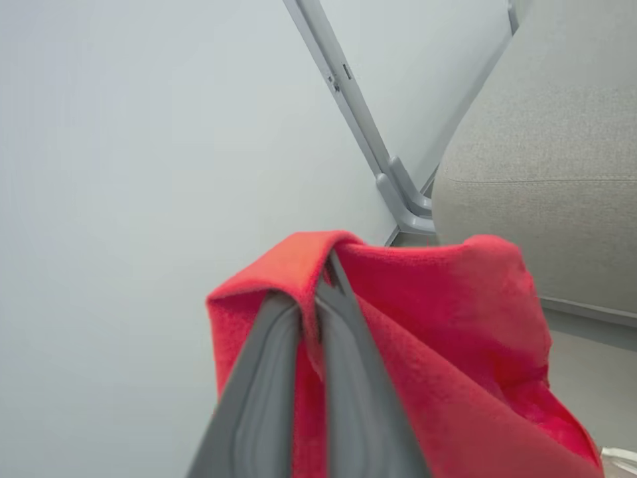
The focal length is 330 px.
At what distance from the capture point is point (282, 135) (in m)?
0.619

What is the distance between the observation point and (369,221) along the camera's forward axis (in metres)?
0.823

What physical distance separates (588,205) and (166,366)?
0.645 meters

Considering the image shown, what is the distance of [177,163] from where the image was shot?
0.491 meters

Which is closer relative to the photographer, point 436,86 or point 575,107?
point 575,107

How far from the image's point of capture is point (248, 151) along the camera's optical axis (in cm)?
57.3

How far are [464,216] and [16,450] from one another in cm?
72.8

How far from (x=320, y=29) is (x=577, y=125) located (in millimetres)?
497

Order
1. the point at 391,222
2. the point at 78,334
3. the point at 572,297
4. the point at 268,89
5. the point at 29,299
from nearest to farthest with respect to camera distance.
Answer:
the point at 29,299 → the point at 78,334 → the point at 572,297 → the point at 268,89 → the point at 391,222

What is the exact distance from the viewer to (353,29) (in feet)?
2.316

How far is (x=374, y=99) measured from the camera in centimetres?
77.9

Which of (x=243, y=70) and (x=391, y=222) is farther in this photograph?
(x=391, y=222)

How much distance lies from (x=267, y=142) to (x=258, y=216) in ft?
0.460

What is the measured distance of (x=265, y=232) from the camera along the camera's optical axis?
618 mm

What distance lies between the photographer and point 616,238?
0.395 meters

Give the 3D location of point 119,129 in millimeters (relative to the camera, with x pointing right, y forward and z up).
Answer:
(-279, 427, 155)

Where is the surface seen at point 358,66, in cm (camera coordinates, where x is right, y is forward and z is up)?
(9.4, 73.0, 39.9)

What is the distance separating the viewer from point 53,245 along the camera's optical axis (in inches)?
15.53

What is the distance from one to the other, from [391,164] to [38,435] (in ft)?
2.797

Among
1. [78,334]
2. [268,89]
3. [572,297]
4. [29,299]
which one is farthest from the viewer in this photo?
[268,89]

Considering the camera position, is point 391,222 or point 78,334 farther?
point 391,222

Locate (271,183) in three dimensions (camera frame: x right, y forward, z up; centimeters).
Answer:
(-8.9, 61.5, 10.9)

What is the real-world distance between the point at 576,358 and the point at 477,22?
1.067 m
